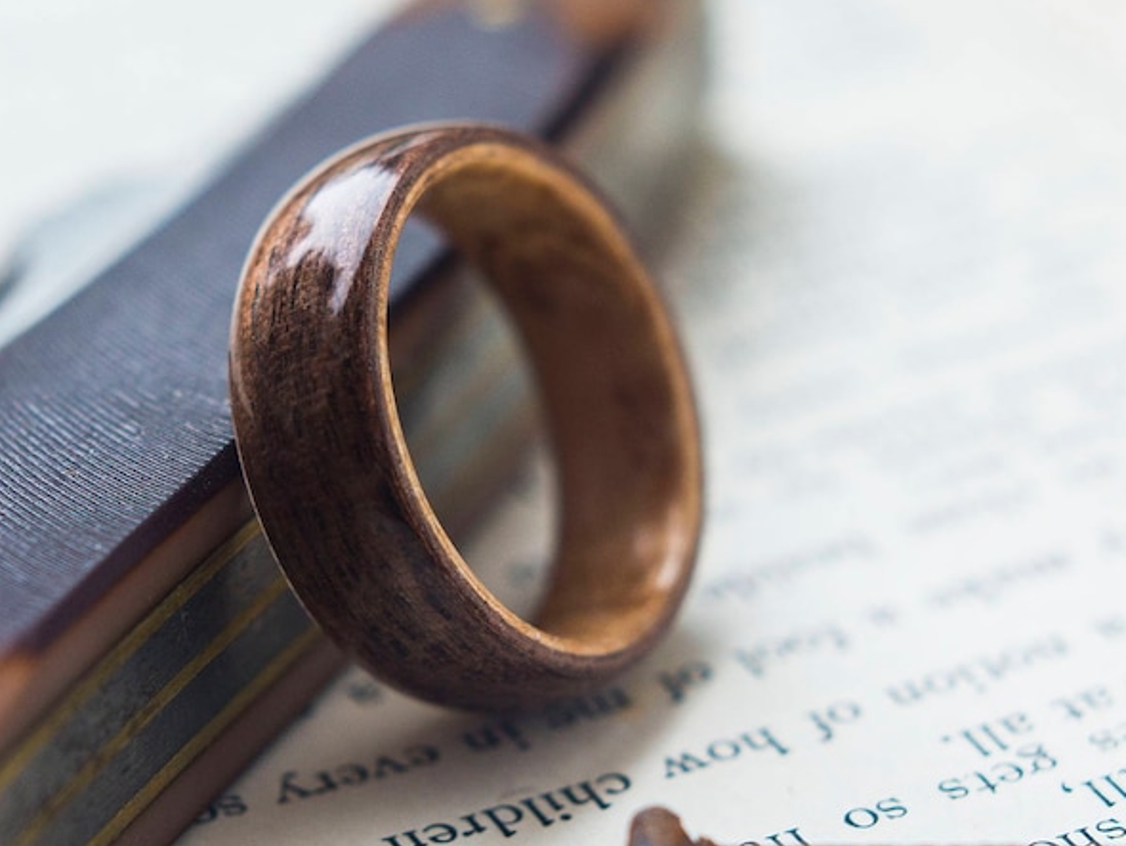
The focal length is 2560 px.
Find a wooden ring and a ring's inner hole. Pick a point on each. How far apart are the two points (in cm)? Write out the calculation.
Wooden ring: at (367, 457), depth ≈ 8.7 cm
Ring's inner hole: at (586, 390), depth ≈ 10.7 cm
Offset in the image plane ≈ 0.9 cm
Depth offset = 10.7 - 8.7 = 2.0 cm
Straight-line distance = sqrt(offset in the image plane^2 + depth offset^2) = sqrt(0.9^2 + 2.0^2) = 2.2 cm
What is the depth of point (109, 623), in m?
0.086
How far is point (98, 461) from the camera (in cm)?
9.1
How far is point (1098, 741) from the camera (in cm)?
9.5
